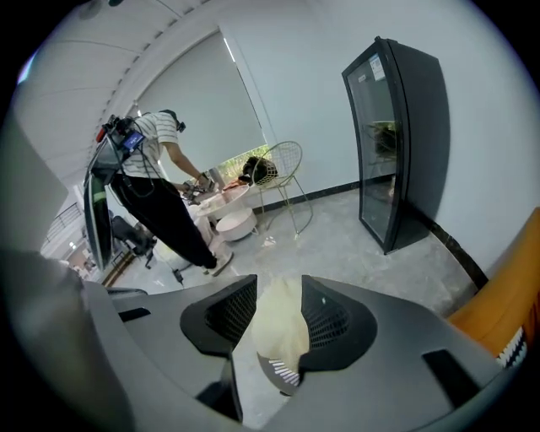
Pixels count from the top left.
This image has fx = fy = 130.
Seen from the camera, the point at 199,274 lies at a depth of 1.024 m.
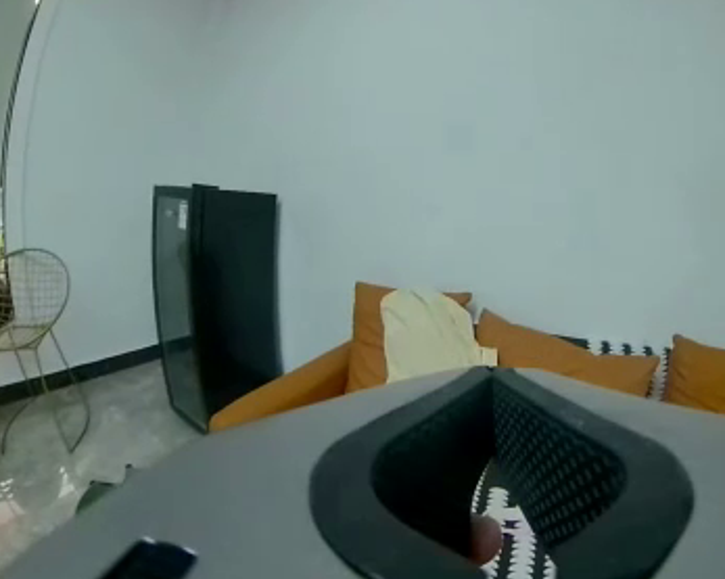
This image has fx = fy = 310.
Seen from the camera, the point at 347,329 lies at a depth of 1.375 m.
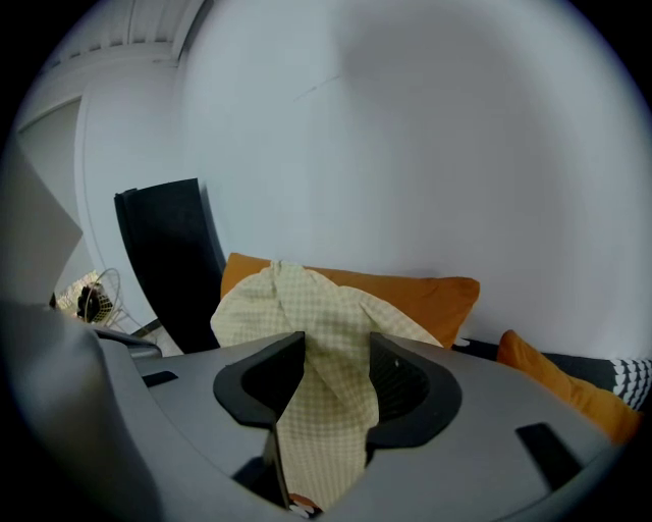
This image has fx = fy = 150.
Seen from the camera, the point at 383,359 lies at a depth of 0.083 m.
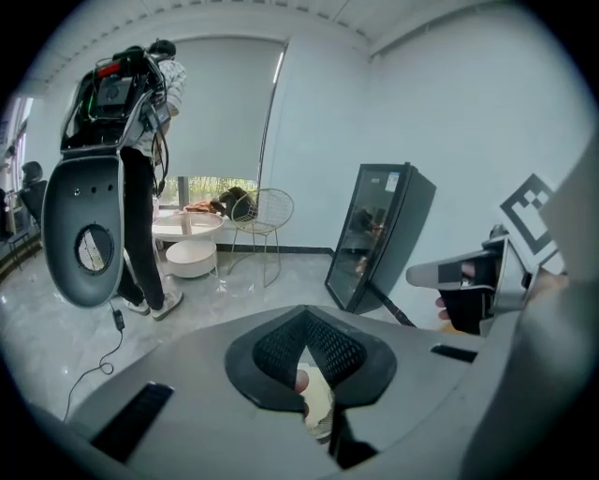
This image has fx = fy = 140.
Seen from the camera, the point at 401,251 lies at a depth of 0.803 m.
